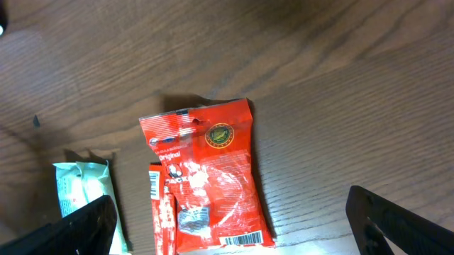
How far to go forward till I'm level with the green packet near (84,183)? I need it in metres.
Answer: 0.149 metres
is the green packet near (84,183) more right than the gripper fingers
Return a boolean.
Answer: False
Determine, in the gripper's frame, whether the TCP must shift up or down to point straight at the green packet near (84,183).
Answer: Down
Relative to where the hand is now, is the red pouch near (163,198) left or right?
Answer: Left
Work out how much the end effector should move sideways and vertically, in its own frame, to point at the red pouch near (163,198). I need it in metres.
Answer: Left by 0.073 metres; down by 0.118 metres
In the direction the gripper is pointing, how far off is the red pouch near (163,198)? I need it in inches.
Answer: 5.4 inches
